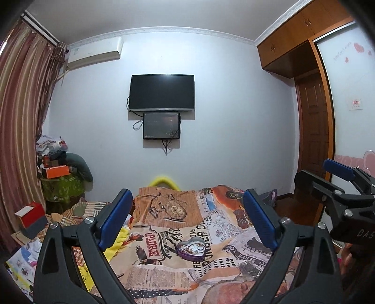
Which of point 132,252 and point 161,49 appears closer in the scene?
point 132,252

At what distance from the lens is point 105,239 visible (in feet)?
0.225

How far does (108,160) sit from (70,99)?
1.050m

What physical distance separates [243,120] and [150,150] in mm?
1195

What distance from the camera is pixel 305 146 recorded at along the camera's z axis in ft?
5.500

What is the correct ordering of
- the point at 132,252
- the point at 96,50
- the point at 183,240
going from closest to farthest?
the point at 132,252
the point at 183,240
the point at 96,50

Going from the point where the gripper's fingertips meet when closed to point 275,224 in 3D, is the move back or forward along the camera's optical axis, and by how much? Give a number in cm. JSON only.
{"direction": "back", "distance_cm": 5.5}

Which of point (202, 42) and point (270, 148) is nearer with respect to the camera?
point (202, 42)

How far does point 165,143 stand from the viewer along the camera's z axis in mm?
1610

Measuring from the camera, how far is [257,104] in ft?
5.726

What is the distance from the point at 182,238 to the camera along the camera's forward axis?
1.575 ft

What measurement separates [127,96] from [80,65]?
99.9 centimetres

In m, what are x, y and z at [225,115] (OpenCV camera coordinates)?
(0.467, -0.426, 1.691)

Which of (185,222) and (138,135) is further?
(138,135)

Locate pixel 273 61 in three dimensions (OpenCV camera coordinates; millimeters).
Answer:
(1168, -1215, 1427)

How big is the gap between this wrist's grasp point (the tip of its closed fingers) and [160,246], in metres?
0.440

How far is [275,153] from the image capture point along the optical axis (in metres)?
1.848

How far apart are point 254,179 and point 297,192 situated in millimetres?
913

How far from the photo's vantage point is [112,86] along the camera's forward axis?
1.459 m

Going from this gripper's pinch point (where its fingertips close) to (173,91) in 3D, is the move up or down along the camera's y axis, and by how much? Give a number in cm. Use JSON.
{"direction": "up", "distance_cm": 69.5}

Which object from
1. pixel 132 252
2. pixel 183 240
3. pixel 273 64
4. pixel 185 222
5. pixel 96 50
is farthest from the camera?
pixel 273 64

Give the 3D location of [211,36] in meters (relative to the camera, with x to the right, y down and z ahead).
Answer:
(0.347, -1.653, 1.577)

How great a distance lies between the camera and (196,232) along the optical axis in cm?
52.4

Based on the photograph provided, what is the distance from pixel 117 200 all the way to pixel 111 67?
6.451ft

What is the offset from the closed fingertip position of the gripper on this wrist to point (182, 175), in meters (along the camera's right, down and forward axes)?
(-0.064, 0.249, 1.537)

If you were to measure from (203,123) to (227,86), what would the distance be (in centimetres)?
60.0

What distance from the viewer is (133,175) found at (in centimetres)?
158.1
